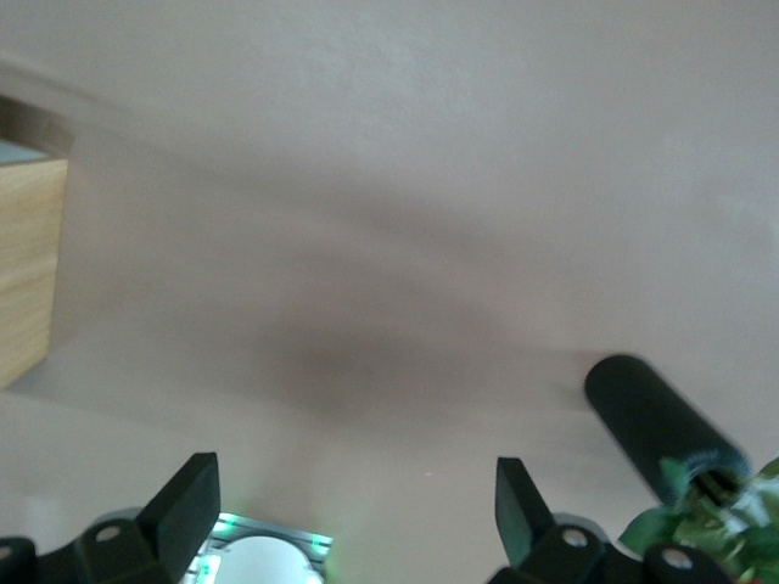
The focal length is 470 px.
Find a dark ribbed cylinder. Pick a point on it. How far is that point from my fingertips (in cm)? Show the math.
Where the fingertips would meet: at (361, 465), depth ~ 16.4 cm
Dark ribbed cylinder: at (645, 414), depth ~ 50.4 cm
Ahead = object depth - fingertip depth = 50.4 - 16.4 = 34.0 cm
Right of the fingertips ~ 28.4 cm
Down from the fingertips ~ 7.0 cm
Total distance = sqrt(ahead**2 + right**2 + down**2) = sqrt(34.0**2 + 28.4**2 + 7.0**2) = 44.9 cm
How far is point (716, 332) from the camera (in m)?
0.611
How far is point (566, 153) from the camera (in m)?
0.526
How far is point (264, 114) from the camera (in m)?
0.501
